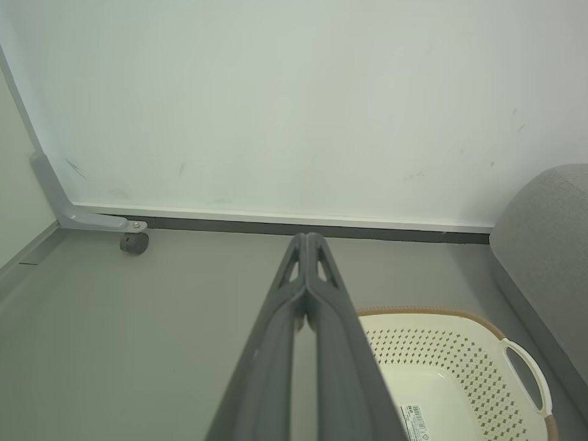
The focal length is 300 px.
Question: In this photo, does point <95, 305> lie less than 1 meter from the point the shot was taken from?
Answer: Yes

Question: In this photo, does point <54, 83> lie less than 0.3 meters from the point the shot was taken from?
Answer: No

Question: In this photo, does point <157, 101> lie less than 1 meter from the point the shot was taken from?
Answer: Yes

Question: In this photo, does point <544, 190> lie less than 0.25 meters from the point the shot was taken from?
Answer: No

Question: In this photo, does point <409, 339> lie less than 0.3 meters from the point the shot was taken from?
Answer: No

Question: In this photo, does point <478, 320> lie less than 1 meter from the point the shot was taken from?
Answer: Yes

